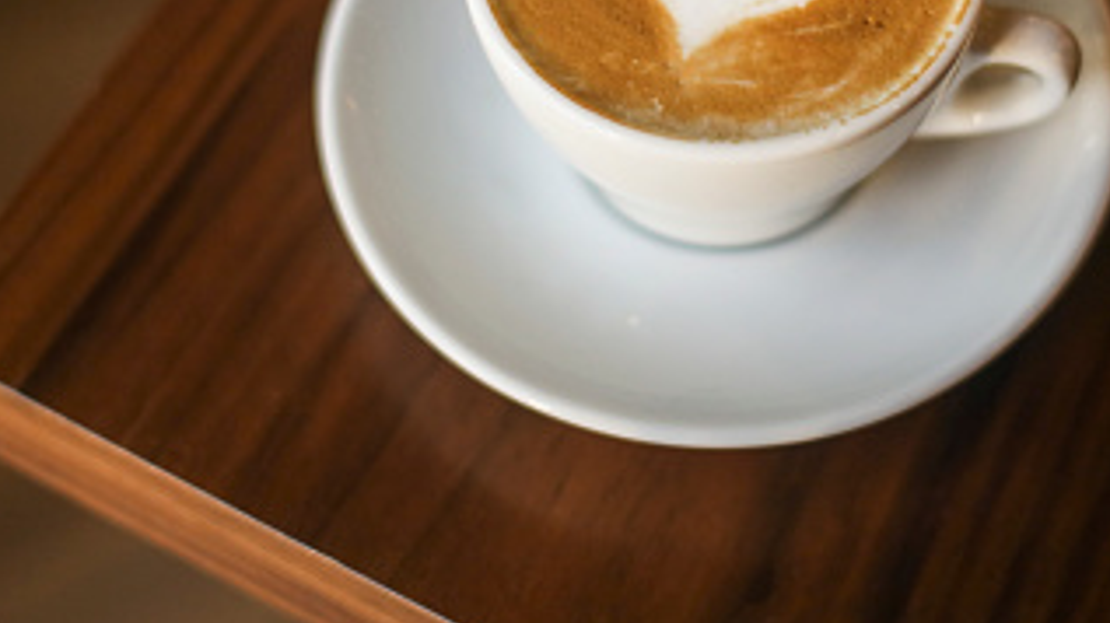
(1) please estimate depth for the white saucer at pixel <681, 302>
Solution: approximately 51.1 centimeters
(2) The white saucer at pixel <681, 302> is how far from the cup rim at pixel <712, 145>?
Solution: approximately 5.2 centimeters
